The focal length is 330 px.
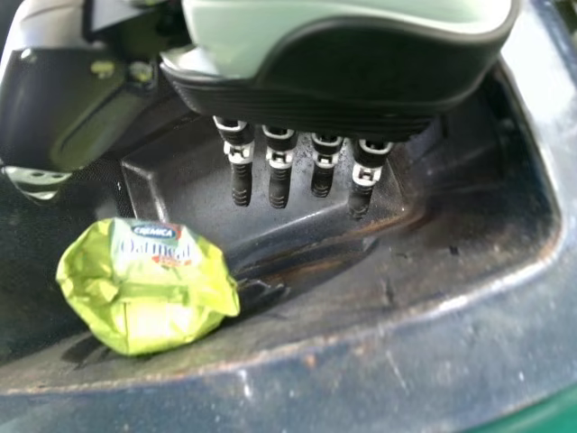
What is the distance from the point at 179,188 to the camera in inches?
14.48

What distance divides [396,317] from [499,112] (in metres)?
0.060

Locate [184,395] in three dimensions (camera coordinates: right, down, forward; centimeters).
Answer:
(-2.9, 5.0, 7.1)

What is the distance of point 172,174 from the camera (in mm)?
369

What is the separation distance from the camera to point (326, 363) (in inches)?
2.57

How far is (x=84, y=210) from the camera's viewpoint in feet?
0.954

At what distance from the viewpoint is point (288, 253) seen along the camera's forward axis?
335 mm

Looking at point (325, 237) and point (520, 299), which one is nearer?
point (520, 299)

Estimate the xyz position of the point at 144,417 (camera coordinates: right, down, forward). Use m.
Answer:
(-0.042, 0.061, 0.071)

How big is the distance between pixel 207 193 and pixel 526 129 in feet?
1.098

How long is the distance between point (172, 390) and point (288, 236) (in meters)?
0.274

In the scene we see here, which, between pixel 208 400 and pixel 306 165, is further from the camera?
pixel 306 165

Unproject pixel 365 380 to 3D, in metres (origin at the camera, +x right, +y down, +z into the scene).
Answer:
(0.014, 0.039, 0.062)

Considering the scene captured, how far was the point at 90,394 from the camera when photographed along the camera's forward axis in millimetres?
76

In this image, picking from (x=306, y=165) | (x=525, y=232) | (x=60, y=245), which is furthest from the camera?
(x=306, y=165)

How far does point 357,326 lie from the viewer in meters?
0.068

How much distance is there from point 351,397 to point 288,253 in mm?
274

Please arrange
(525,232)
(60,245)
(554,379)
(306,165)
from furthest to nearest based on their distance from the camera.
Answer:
(306,165) > (60,245) > (525,232) > (554,379)

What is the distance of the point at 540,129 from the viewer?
0.064 metres

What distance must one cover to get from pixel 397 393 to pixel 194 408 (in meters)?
0.049

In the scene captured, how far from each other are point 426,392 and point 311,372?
0.025m

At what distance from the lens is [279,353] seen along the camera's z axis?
6.9 cm
